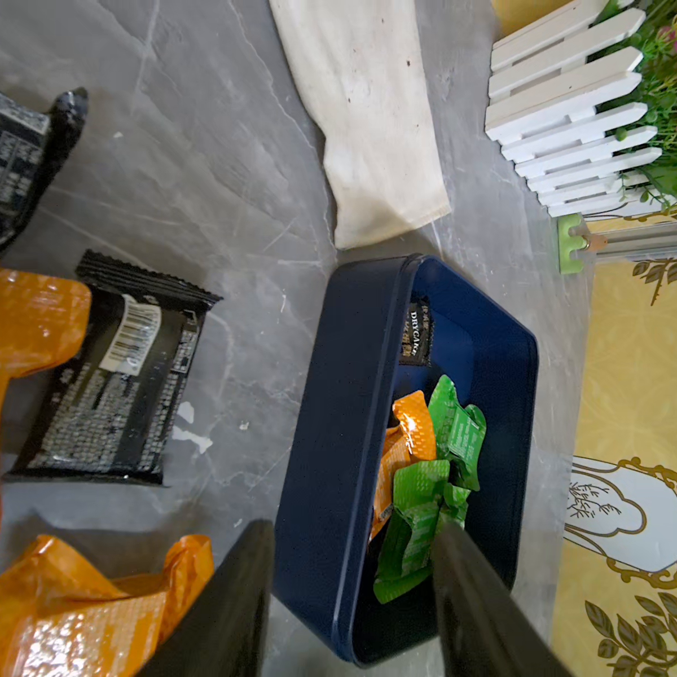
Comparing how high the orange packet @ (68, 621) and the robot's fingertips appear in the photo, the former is lower.
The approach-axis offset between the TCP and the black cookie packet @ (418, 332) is 16.2 centimetres.
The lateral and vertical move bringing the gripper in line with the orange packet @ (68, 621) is 9.3 centimetres to the left and 5.0 centimetres down.
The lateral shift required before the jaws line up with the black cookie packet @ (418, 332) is 4.8 centimetres to the right.
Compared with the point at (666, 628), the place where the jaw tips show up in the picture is higher.
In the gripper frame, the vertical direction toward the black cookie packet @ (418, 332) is down.
